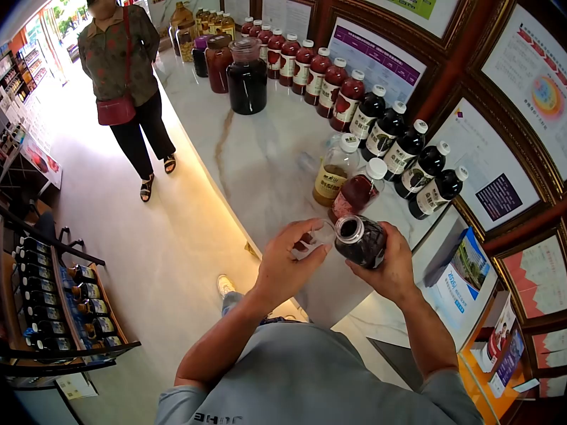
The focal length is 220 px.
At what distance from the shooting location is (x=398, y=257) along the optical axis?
309 millimetres

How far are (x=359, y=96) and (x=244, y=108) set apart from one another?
0.41 meters

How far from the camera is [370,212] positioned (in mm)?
646

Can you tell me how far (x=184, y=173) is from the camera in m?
1.53

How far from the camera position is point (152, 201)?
4.731 ft

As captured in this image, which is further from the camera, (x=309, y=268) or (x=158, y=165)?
(x=158, y=165)

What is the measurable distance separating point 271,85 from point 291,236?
33.46 inches

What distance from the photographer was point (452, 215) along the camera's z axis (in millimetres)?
610

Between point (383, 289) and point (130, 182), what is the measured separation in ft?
5.14

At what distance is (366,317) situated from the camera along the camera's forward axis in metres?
0.93

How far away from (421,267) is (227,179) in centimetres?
64.9

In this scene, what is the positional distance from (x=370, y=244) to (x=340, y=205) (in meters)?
0.19

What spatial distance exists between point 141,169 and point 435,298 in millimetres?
1821

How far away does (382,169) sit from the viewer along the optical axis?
0.38 m

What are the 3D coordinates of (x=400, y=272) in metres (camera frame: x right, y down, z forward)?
(0.186, 0.097, 0.305)

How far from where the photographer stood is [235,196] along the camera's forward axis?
2.006ft

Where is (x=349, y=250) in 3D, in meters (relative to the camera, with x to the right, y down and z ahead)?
(0.101, 0.059, 0.321)

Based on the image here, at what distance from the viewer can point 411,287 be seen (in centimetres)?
31.1

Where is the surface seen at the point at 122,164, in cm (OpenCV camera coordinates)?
(-112.8, -32.6, 119.4)
